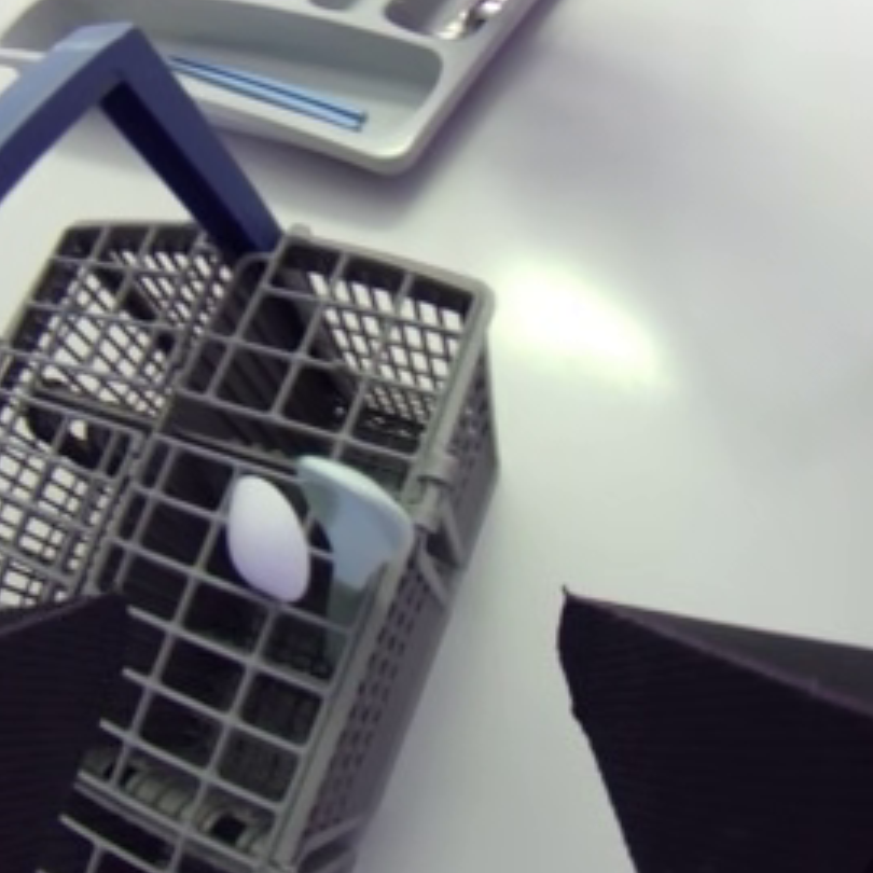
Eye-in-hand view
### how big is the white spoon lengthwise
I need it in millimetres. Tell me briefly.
28 mm end to end.

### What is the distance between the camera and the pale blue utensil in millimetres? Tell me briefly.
Roughly 136 mm.

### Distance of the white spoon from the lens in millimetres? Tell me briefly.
143 mm or so.

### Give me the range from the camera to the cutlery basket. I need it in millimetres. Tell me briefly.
Somewhere near 205 mm.

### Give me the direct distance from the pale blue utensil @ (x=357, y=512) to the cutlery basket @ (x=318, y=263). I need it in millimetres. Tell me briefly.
Around 93 mm.

